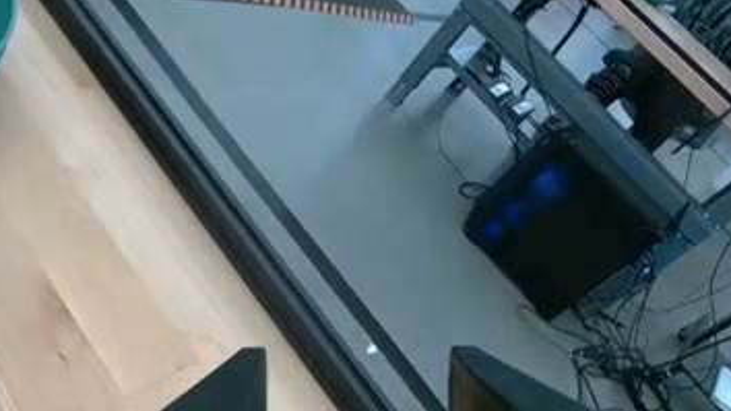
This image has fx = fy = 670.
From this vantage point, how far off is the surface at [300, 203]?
About 201 centimeters from the camera.

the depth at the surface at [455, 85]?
The camera is 338 centimeters from the surface at [455, 85].

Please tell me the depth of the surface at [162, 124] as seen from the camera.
It's 43 centimeters away.

